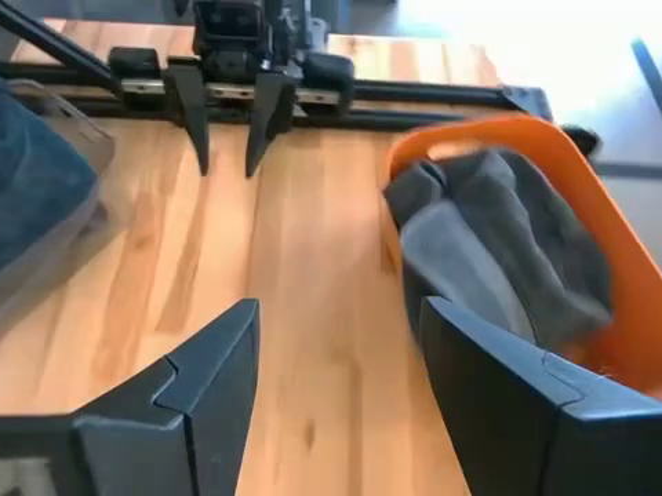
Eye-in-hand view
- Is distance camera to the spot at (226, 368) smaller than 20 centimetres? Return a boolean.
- True
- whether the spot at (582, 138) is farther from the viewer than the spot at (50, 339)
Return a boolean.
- True
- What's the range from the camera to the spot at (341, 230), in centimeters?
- 51.0 centimetres.
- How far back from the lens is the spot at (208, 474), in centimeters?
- 6.6 centimetres.
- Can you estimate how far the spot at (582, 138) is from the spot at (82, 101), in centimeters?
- 60.6 centimetres.
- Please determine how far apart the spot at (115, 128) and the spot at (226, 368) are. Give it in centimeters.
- 56.5 centimetres.
